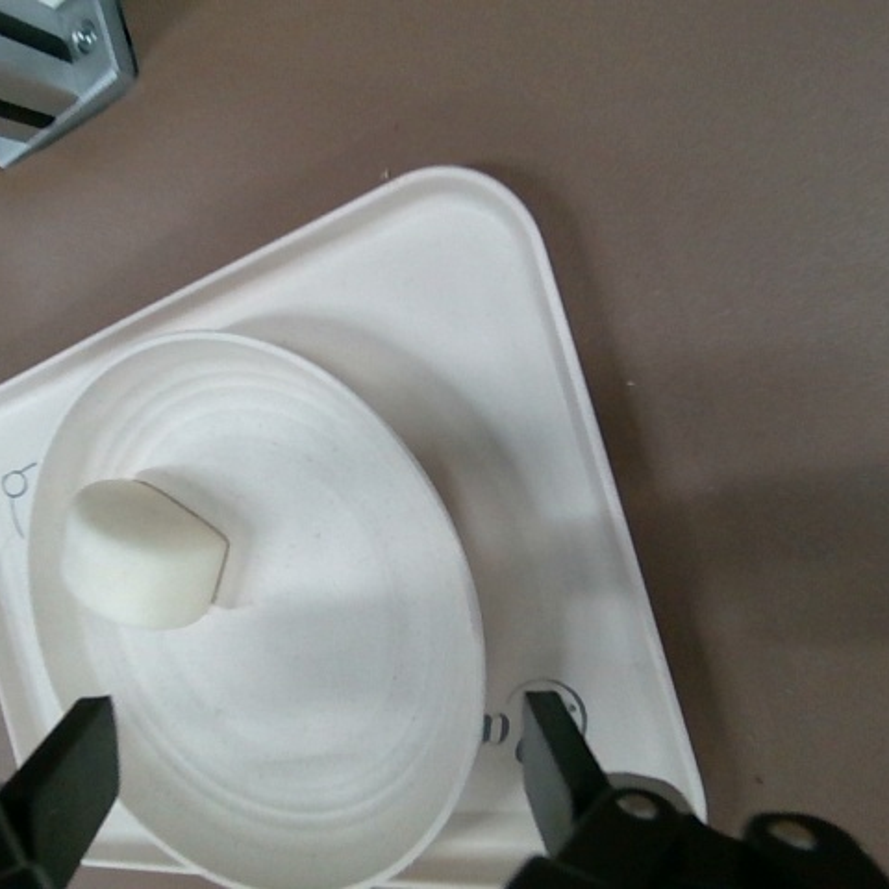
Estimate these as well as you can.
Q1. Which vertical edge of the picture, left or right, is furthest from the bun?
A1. right

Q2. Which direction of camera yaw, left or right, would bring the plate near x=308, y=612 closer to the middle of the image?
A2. left

